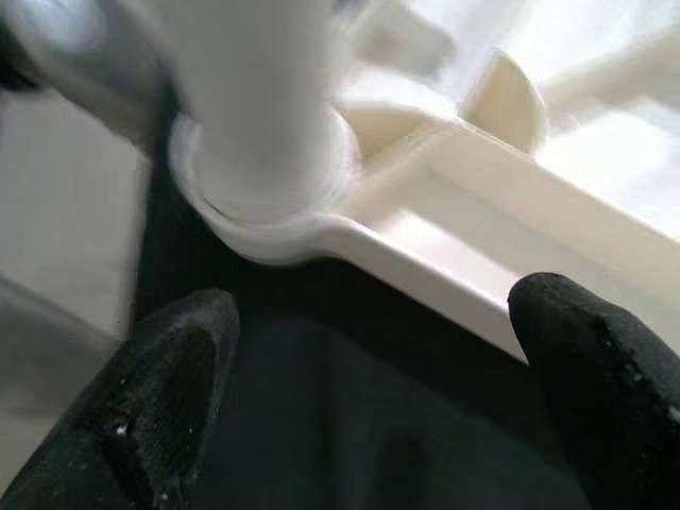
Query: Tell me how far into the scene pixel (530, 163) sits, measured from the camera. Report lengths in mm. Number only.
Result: 170
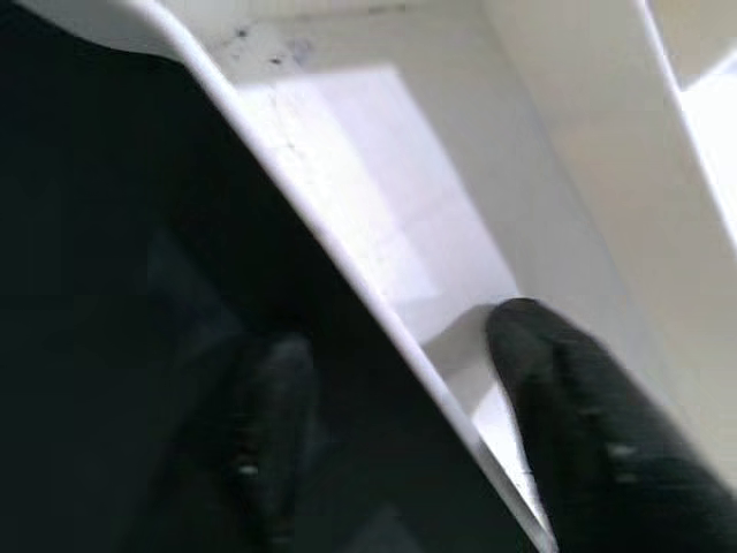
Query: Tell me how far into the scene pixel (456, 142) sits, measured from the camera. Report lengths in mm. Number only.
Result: 122
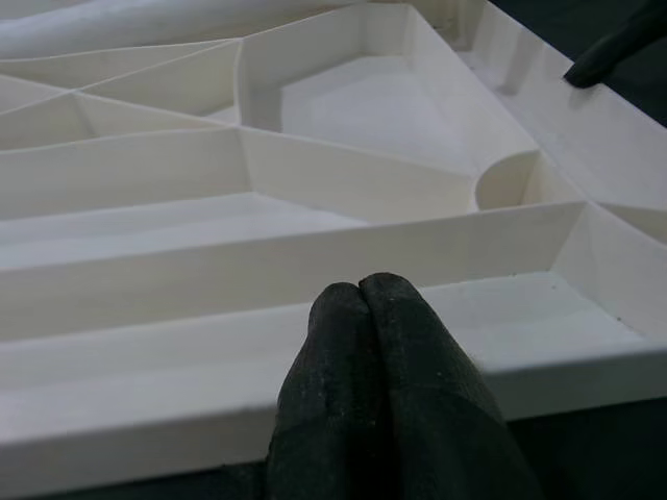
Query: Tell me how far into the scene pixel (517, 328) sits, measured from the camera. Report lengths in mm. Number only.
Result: 138
